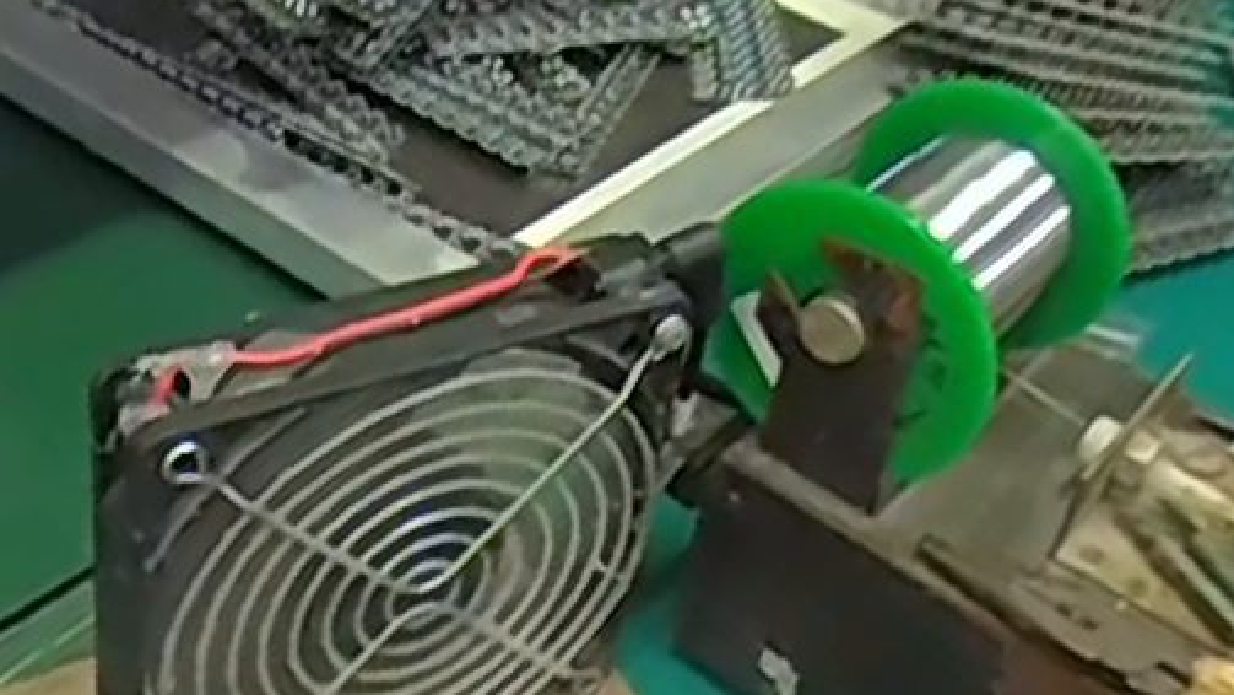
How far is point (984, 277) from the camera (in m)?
0.35
